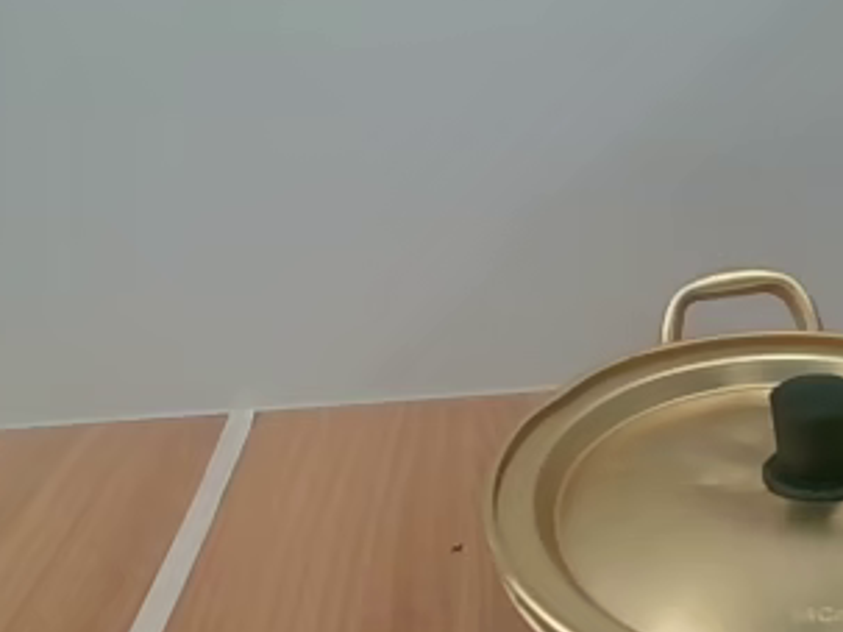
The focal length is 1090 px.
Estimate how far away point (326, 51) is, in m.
0.42
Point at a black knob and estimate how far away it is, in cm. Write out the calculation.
Position in the image: (819, 438)
Endpoints: (817, 374), (817, 502)
Apparent span = 502 − 374 = 128 px
True span ≈ 3.2 cm
Depth = focal length × true span / apparent span = 1090 × 3.2 / 128 = 27.2 cm
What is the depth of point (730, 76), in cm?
42.7
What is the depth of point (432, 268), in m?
0.47
